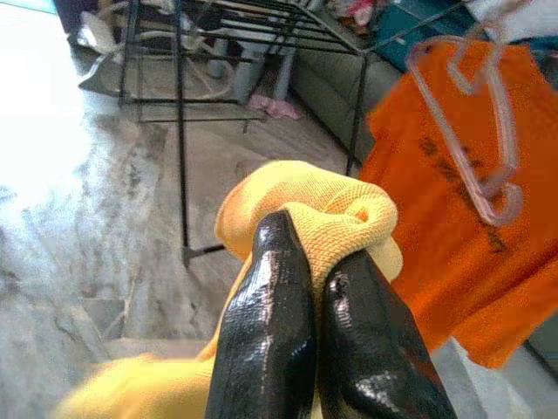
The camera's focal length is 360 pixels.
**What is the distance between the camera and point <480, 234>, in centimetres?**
54.0 cm.

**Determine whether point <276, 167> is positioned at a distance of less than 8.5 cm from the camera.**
nope

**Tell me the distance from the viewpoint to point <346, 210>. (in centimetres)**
I'd say 9.7 cm.

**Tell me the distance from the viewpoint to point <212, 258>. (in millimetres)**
It's 1006 mm away.

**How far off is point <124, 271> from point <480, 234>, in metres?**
Approximately 0.797 m.

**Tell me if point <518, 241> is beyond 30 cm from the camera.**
yep

